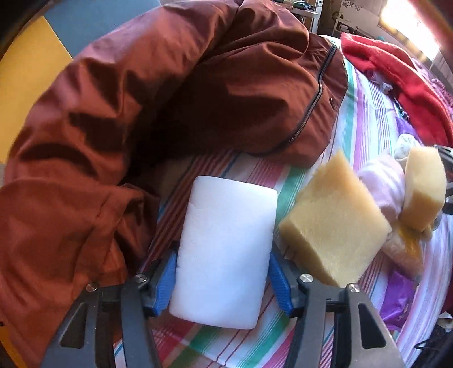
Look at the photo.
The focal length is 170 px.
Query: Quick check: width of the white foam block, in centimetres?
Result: 5.5
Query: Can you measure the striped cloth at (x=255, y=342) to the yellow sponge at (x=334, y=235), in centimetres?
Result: 10.4
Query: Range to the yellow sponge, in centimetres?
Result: 9.5
